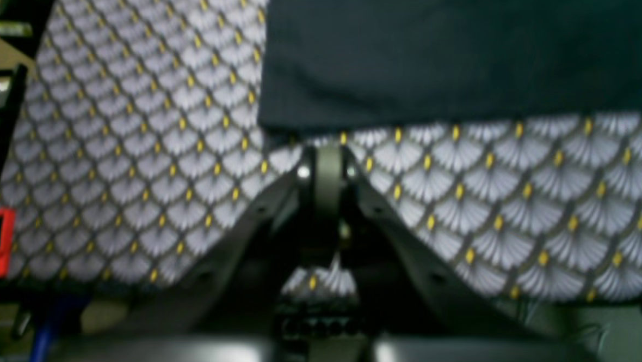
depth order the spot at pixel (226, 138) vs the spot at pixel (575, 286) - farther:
spot at pixel (226, 138)
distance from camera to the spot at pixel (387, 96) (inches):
8.5
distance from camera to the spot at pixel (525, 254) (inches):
6.8
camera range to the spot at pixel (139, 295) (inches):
8.7
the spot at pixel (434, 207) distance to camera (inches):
7.5
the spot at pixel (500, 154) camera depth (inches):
7.5
